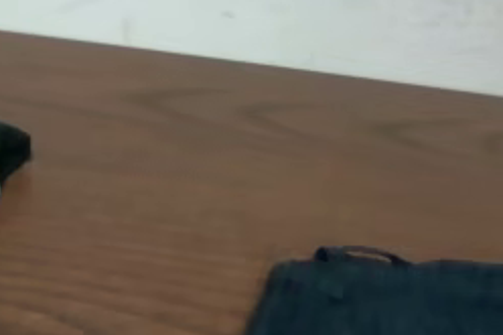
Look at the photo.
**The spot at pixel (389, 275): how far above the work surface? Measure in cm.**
The spot at pixel (389, 275) is 1.7 cm above the work surface.

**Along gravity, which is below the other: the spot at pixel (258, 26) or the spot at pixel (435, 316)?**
The one that's lower is the spot at pixel (435, 316).

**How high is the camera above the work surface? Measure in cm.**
The lens's height over the work surface is 24.5 cm.

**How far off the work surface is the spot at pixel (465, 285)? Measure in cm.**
The spot at pixel (465, 285) is 1.9 cm above the work surface.

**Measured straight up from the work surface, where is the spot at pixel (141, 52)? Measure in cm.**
Measured up from the work surface, the spot at pixel (141, 52) is at 0.0 cm.

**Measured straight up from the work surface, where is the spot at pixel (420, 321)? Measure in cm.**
Relative to the work surface, the height of the spot at pixel (420, 321) is 1.5 cm.

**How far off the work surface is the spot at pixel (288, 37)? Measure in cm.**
The spot at pixel (288, 37) is 3.2 cm above the work surface.

